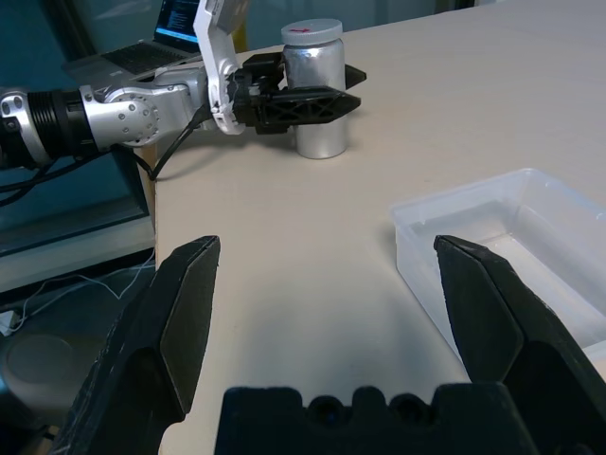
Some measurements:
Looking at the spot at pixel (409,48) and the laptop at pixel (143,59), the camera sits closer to the spot at pixel (409,48).
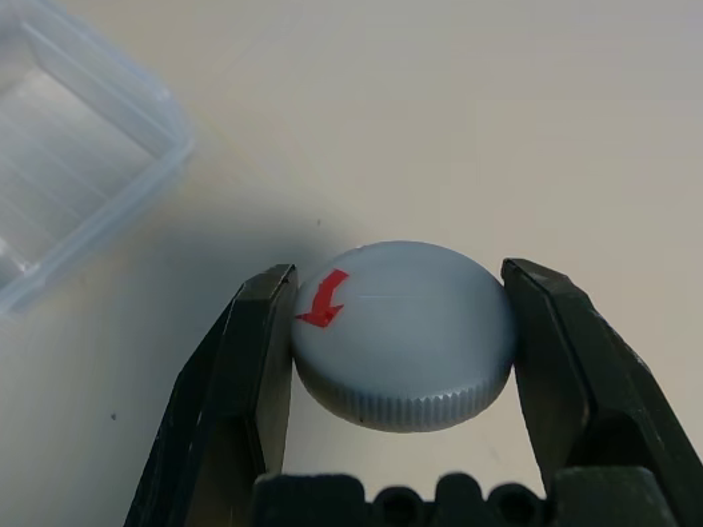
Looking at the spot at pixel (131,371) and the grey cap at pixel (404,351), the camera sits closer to the grey cap at pixel (404,351).
